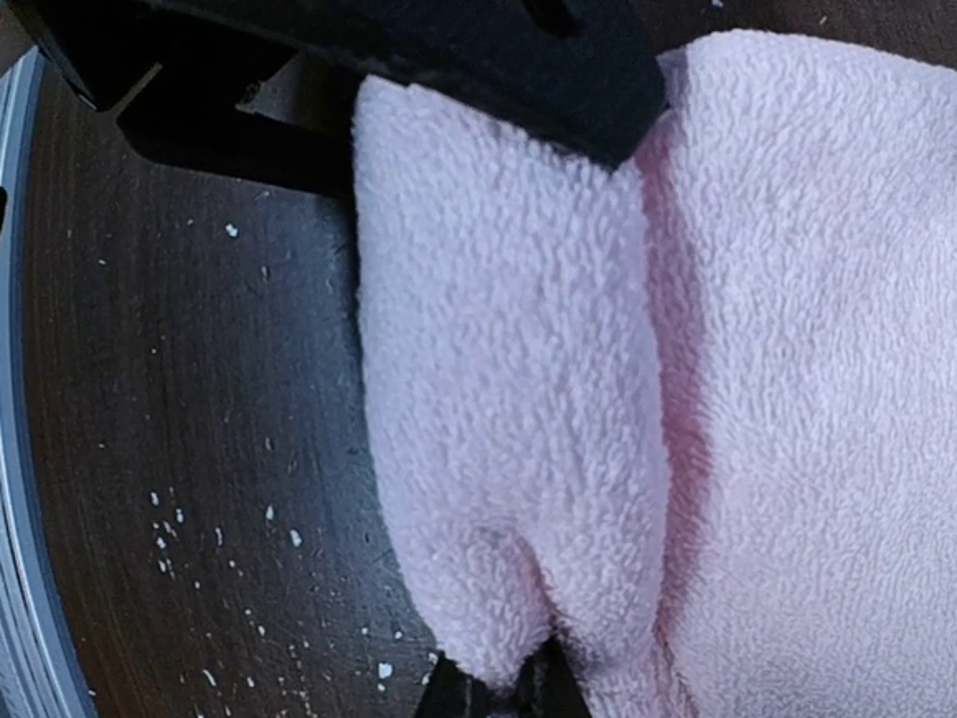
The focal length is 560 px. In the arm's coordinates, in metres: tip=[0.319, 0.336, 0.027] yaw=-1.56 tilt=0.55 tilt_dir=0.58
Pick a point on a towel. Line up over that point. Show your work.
Towel: pixel (690, 393)
Spot straight below the gripper: (528, 609)
Gap right in the image: about 0.031 m
Gap up in the image: about 0.046 m
Image right, in the arm's axes = (cos(yaw), sin(yaw)) = (cos(-1.56), sin(-1.56)) = (0.011, -1.000)
Image up, in the arm's axes = (-sin(yaw), cos(yaw)) = (1.000, 0.011)
Move = gap right * image right + gap up * image up = 0.031 * (0.011, -1.000) + 0.046 * (1.000, 0.011) = (0.046, -0.030) m
New position = tip + move = (0.319, 0.336) + (0.046, -0.030) = (0.365, 0.306) m
Distance to move = sqrt(0.046^2 + (-0.030)^2) = 0.055 m
Lined up to begin with (within 0.02 m)? 0.055 >= 0.02, so no
